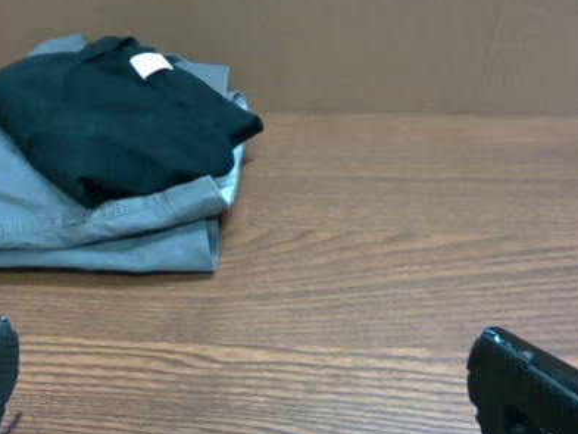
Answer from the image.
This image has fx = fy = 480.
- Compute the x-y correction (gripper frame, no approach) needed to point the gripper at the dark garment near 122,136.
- left: 9.4 cm, then down: 5.9 cm
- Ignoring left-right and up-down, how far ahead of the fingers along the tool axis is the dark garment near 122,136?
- 26.6 cm
